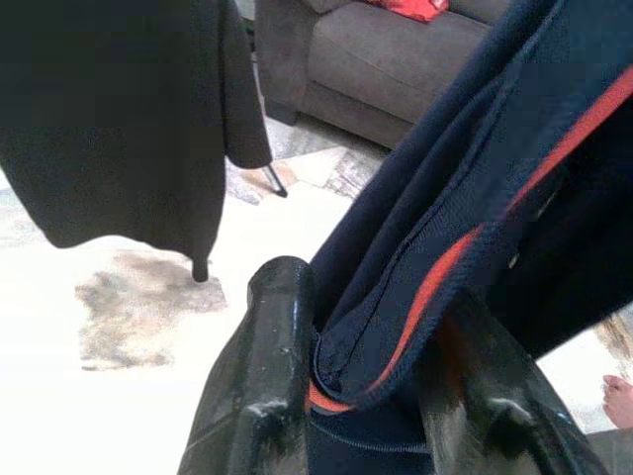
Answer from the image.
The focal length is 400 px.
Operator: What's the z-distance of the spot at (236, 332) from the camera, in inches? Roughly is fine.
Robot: 3 inches
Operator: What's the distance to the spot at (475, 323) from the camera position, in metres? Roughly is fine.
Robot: 0.07 metres
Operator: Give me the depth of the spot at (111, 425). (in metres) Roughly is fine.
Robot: 0.70 metres
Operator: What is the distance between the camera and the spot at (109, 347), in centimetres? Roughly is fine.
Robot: 79 centimetres
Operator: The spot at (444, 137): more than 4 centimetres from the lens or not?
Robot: yep
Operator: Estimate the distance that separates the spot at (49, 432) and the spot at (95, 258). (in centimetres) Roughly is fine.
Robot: 37 centimetres
